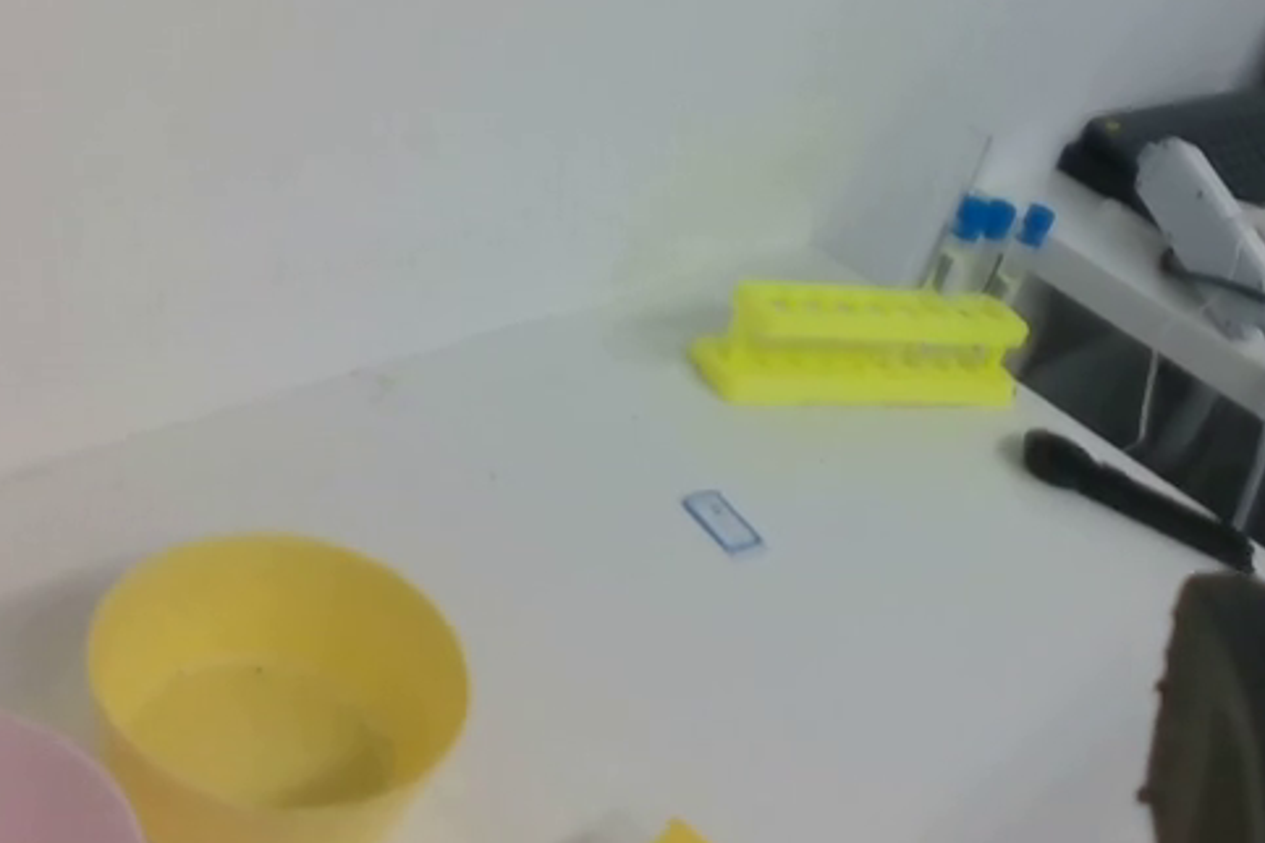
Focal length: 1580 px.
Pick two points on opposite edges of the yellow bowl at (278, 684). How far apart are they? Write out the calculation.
Physical size ≈ 11.2 cm
Opposite edges: (104, 738), (464, 666)
Size in pixels = √((464 - 104)² + (738 - 666)²) = 367 px
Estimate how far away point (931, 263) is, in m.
1.10
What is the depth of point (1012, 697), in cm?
73.0
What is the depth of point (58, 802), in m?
0.46
